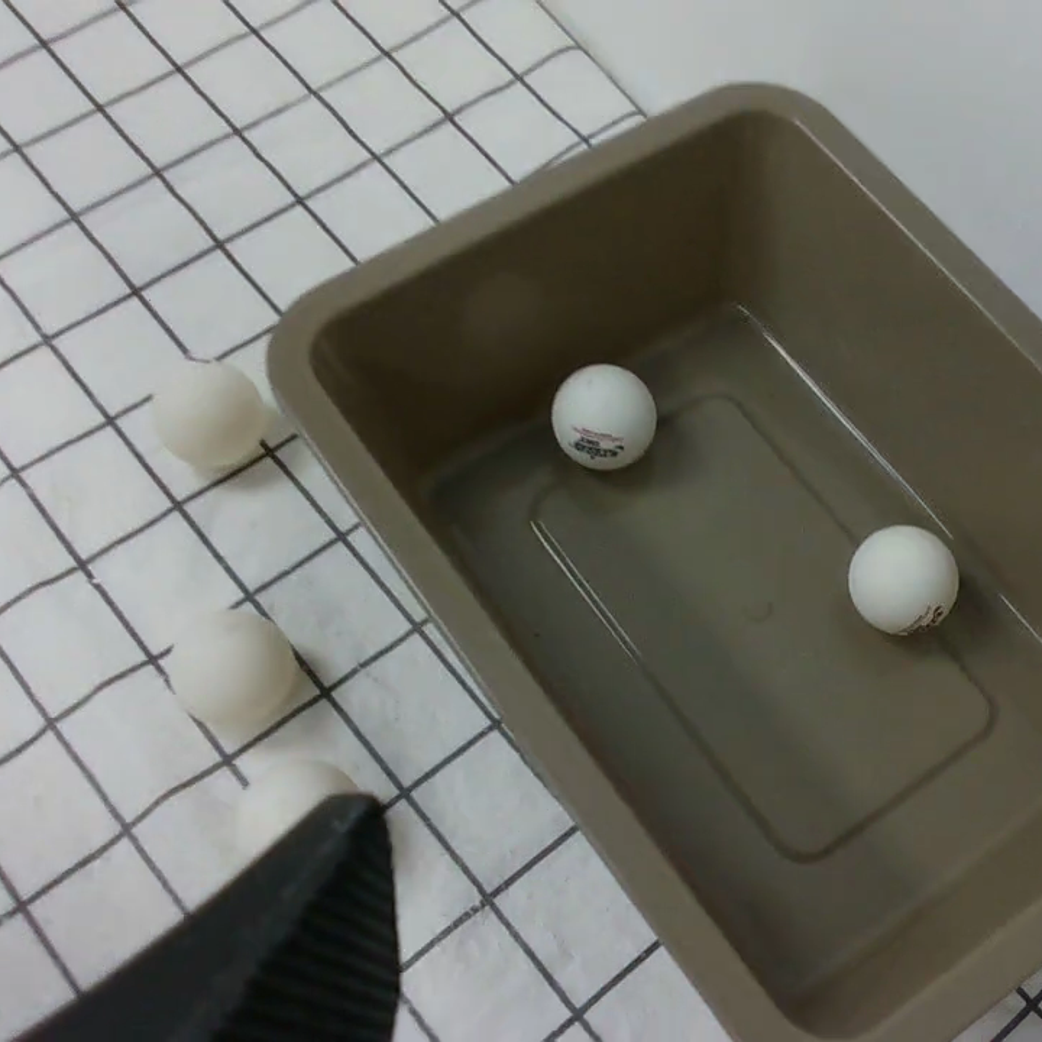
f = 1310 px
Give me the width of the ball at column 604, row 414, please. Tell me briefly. 4.0 centimeters wide.
